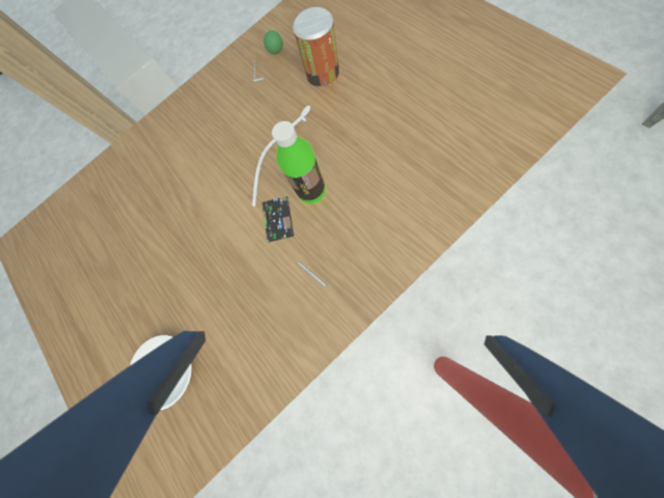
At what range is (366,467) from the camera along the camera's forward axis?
109.2 centimetres

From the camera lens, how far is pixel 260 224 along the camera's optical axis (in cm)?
51.0

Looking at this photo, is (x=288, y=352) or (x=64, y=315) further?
(x=64, y=315)

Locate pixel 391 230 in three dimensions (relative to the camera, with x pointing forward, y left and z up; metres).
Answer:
(0.469, -0.107, 0.032)

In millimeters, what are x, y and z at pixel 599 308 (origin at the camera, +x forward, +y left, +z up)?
(1111, -1131, -253)

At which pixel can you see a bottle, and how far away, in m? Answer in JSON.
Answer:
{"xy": [298, 164], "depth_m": 0.383}

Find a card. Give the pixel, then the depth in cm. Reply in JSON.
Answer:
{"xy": [277, 219], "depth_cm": 50.6}

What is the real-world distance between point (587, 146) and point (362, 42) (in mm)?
1377

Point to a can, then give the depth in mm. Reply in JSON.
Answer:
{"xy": [317, 46], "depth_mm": 480}

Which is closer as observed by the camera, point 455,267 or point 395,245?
point 395,245

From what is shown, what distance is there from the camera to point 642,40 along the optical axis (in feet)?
4.523

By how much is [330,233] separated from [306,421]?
1.055m

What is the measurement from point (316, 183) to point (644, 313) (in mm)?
1510

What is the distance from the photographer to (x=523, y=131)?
1.571 ft

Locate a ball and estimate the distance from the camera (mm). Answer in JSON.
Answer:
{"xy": [273, 42], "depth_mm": 576}

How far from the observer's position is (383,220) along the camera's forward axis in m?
0.476

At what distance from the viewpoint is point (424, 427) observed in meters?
1.097

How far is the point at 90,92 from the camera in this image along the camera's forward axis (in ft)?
3.709

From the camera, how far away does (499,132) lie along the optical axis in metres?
0.485

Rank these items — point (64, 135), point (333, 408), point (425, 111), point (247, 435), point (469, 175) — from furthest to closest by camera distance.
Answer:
point (64, 135) → point (333, 408) → point (425, 111) → point (469, 175) → point (247, 435)

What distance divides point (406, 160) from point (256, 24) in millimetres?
526
